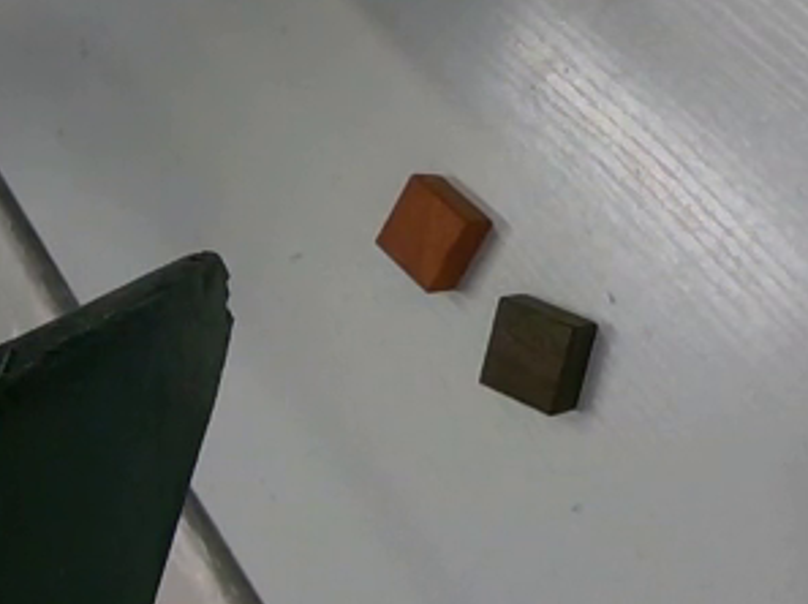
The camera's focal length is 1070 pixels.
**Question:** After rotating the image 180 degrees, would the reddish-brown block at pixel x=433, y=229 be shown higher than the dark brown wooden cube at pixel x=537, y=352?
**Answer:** no

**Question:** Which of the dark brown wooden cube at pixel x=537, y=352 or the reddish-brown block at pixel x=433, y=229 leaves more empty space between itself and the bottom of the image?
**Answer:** the reddish-brown block

